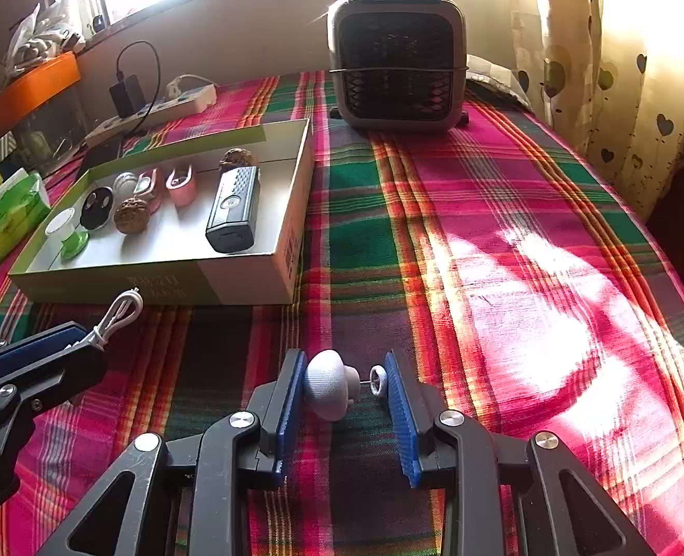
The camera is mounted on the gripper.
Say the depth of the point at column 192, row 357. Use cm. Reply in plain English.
Measured from the camera, the point at column 192, row 357 is 14.0 cm away.
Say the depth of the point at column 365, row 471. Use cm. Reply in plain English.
Measured from the camera, the point at column 365, row 471 is 10.2 cm away.
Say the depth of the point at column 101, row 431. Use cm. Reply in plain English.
Measured from the camera, the point at column 101, row 431 is 11.3 cm away.
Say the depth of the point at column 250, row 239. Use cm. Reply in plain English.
Measured from the camera, the point at column 250, row 239 is 17.2 cm away.
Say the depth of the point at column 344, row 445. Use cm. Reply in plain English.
Measured from the camera, the point at column 344, row 445 is 11.0 cm away.
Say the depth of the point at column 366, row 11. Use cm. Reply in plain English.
Measured from the camera, the point at column 366, row 11 is 18.8 cm away.
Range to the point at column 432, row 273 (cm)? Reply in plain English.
The point at column 432, row 273 lies at roughly 16.1 cm from the camera.
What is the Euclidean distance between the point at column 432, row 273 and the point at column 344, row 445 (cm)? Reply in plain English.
The distance separating the point at column 432, row 273 and the point at column 344, row 445 is roughly 9.5 cm.
